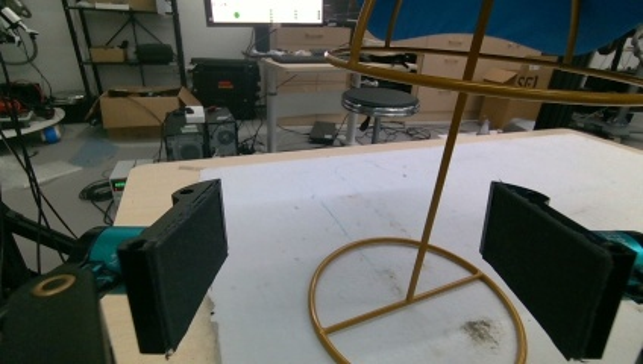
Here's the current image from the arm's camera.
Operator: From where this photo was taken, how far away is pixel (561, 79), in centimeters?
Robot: 175.2 cm
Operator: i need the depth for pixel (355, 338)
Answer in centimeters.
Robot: 22.8 cm
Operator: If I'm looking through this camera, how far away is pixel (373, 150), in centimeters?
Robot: 57.1 cm
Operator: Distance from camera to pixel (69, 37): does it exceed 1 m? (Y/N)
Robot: Y
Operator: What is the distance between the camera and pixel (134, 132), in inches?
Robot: 94.7 in
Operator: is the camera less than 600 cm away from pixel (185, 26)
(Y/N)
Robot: Y
